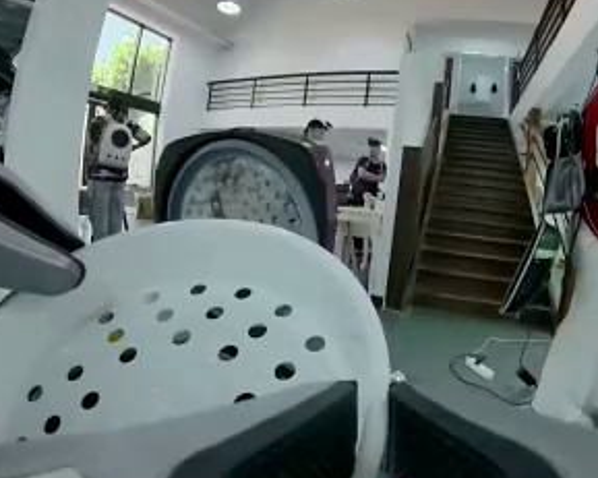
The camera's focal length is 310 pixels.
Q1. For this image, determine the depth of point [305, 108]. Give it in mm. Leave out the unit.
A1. 6165

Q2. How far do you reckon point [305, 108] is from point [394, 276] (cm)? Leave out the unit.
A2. 488.7

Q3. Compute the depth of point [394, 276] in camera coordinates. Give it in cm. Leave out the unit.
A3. 232.3

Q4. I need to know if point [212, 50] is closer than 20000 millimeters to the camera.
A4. Yes

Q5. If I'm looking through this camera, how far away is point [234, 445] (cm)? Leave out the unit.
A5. 6.9

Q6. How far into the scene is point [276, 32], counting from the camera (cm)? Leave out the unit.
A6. 611.9

